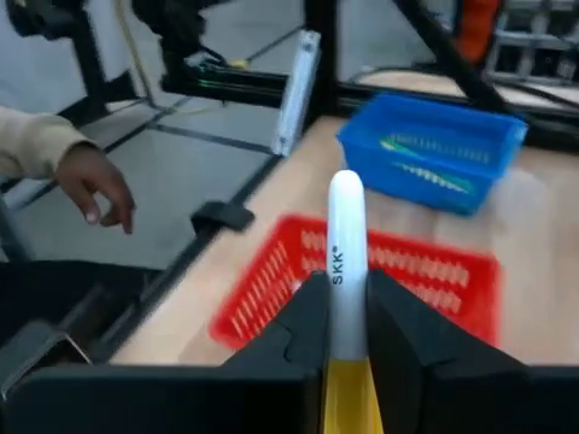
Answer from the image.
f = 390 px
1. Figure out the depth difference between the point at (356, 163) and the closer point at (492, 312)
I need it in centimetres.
16.2 centimetres
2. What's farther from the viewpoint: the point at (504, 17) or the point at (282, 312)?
the point at (504, 17)
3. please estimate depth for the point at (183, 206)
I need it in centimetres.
174.0 centimetres
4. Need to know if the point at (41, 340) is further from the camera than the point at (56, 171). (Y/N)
N
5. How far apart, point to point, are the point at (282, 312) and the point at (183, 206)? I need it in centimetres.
172.7 centimetres
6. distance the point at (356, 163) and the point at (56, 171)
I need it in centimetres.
47.3 centimetres
